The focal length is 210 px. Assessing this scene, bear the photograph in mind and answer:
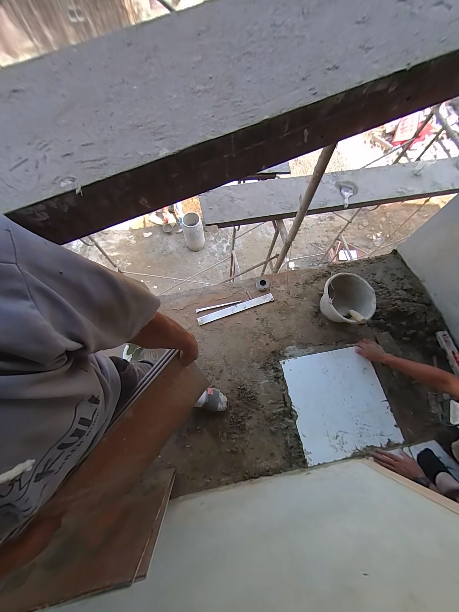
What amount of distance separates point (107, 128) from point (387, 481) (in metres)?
1.204

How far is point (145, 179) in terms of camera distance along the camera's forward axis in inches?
8.30

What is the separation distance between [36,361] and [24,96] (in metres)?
0.347

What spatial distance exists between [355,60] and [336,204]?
1413 millimetres

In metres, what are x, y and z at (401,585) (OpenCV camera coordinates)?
(0.327, 0.531, 0.405)

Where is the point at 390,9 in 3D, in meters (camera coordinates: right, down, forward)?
(0.191, -0.354, 0.254)

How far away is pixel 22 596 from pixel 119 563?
0.240 m

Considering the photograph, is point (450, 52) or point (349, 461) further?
point (349, 461)

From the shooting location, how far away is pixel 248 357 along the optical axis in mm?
1245

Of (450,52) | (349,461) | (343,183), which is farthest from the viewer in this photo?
(343,183)

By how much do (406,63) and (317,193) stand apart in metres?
1.487

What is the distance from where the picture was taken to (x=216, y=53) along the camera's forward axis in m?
0.258

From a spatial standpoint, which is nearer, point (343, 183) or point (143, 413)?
point (143, 413)

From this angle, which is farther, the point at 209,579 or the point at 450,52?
the point at 209,579

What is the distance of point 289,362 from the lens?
120.8 cm

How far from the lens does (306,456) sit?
1.035 metres

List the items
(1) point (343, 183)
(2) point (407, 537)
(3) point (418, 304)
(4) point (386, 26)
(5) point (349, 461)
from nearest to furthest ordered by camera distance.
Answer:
(4) point (386, 26), (2) point (407, 537), (5) point (349, 461), (3) point (418, 304), (1) point (343, 183)

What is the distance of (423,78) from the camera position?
22.5 centimetres

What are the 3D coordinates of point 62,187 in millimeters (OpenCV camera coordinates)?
(-156, -110, 199)

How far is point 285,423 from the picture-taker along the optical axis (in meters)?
1.106

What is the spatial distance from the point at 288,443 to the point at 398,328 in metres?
0.936

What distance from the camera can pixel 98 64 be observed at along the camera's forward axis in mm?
278

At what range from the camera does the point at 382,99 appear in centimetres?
22.8
